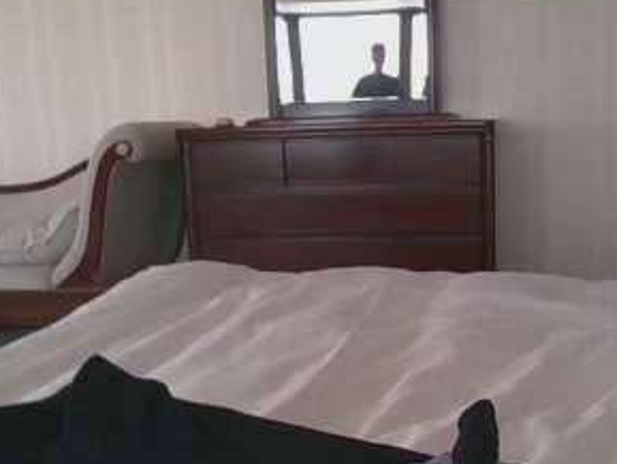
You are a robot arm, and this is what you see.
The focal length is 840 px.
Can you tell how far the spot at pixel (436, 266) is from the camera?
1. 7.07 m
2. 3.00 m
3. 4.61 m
2. 3.00 m
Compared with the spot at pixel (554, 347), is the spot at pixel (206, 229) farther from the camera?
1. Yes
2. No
1. Yes
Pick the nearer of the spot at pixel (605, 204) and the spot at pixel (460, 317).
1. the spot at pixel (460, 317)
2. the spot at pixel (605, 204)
1. the spot at pixel (460, 317)
